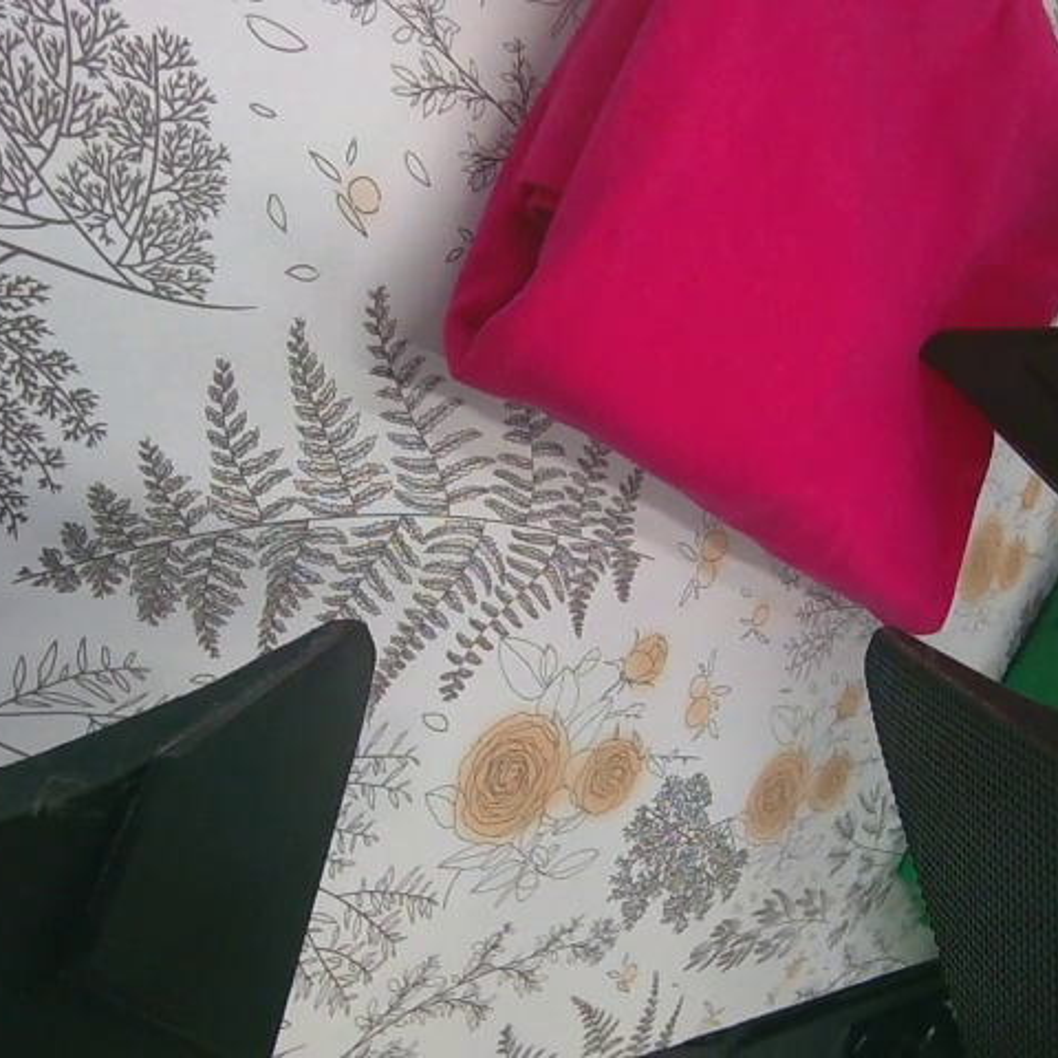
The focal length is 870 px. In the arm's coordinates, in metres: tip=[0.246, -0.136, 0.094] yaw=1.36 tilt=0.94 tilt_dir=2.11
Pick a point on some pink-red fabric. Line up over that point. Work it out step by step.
Pink-red fabric: pixel (752, 197)
Spot straight below the gripper: (380, 544)
Error right in the image ≈ 0.091 m
Error up in the image ≈ 0.080 m
Image right, in the arm's axes = (cos(yaw), sin(yaw)) = (cos(1.36), sin(1.36)) = (0.209, 0.978)
Image up, in the arm's axes = (-sin(yaw), cos(yaw)) = (-0.978, 0.209)
Move = error right × image right + error up × image up = 0.091 × (0.209, 0.978) + 0.080 × (-0.978, 0.209) = (-0.059, 0.106) m
Goal = tip + move = (0.246, -0.136) + (-0.059, 0.106) = (0.187, -0.030) m
Length of the move = √((-0.059)² + 0.106²) = 0.121 m
Lined up before moving (within 0.02 m)? 0.121 ≥ 0.02, so no
